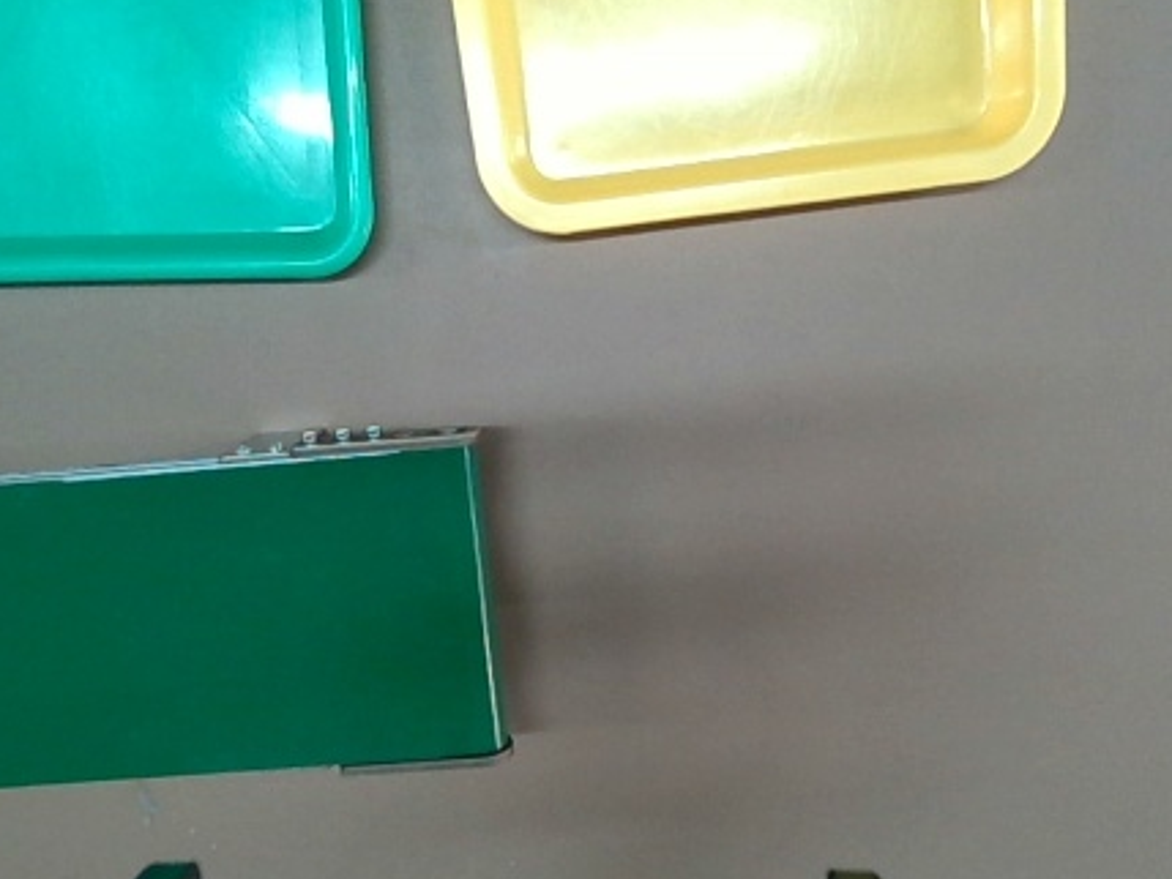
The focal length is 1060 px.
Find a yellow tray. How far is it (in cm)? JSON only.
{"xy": [766, 17], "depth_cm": 48.4}
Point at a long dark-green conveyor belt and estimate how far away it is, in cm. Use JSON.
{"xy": [96, 631], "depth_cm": 48.8}
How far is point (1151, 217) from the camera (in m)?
0.506
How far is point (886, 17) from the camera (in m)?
0.484
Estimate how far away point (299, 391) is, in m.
0.529
